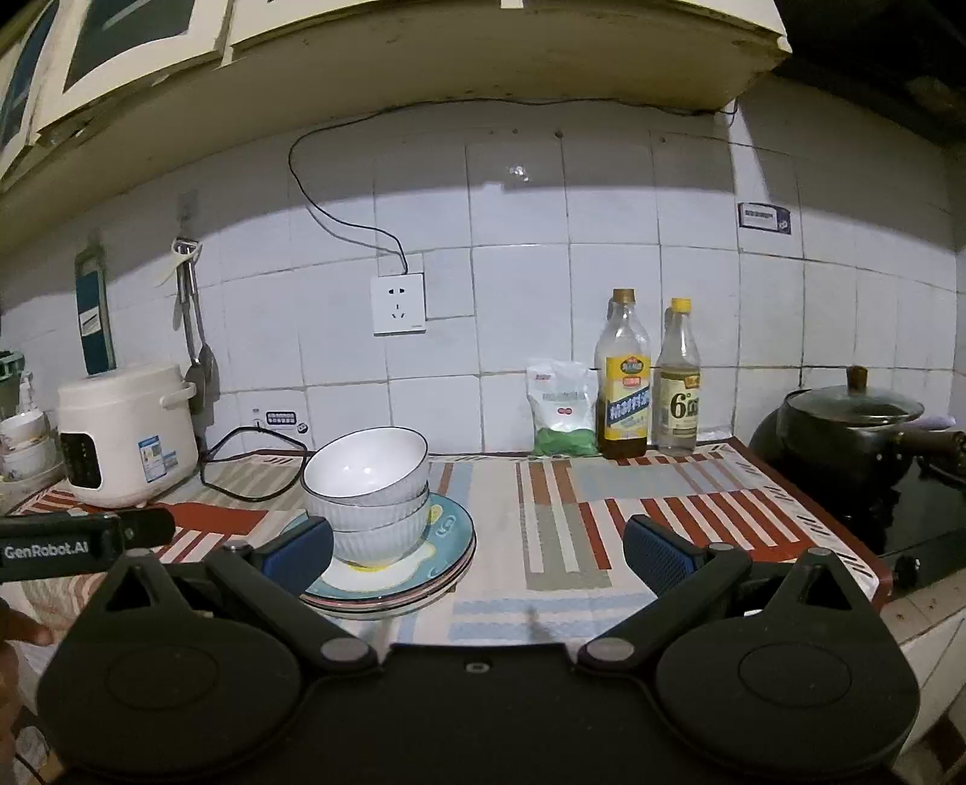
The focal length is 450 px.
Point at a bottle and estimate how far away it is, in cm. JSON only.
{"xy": [622, 358], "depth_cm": 63.5}
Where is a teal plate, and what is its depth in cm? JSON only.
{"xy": [447, 535], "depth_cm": 44.1}
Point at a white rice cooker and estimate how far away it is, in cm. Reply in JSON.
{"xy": [128, 445], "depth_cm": 52.5}
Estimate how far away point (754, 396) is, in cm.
70.2
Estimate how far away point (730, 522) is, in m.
0.461
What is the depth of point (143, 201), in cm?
63.9
